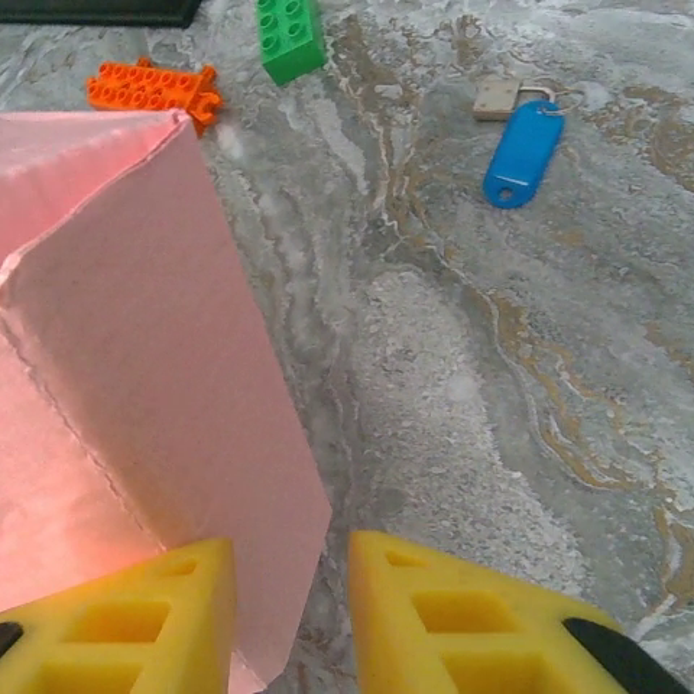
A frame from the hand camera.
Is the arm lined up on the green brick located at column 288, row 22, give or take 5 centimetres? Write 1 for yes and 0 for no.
0
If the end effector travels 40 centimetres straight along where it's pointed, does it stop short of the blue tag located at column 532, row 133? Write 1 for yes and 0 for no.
0
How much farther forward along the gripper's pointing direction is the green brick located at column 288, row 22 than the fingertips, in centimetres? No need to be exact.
About 28 centimetres, forward only.
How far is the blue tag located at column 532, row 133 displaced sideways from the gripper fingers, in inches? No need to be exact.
It's 4 inches to the right.
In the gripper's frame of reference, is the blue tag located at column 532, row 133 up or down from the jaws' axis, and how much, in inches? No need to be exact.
Go 2 inches up.
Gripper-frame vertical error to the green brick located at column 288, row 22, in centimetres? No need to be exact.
Go 10 centimetres up.
